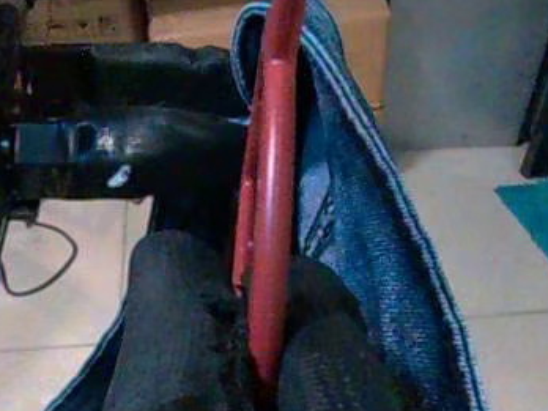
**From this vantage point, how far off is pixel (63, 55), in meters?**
Its depth is about 0.176 meters.

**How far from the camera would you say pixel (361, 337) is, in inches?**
Depth: 2.8 inches.

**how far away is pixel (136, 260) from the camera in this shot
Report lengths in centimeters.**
Pixel (136, 260) sits about 8.9 centimeters away.

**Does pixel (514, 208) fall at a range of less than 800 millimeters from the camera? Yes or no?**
No

